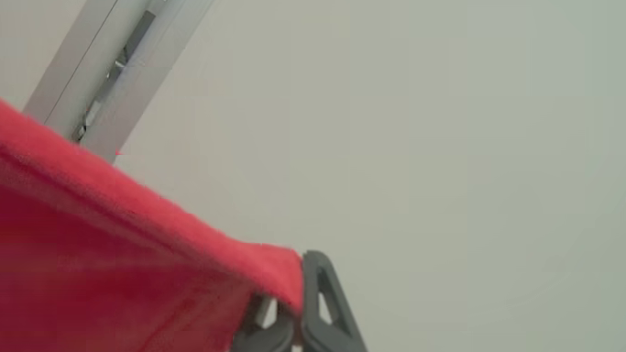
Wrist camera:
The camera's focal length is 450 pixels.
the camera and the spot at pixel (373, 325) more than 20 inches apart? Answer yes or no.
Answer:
no
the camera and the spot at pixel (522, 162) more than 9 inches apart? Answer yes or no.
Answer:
yes
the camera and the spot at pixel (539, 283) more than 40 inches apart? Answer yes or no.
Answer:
no
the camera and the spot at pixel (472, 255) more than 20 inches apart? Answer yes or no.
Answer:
no
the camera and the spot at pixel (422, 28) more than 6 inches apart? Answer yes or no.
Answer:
yes
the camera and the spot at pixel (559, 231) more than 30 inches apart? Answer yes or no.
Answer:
no
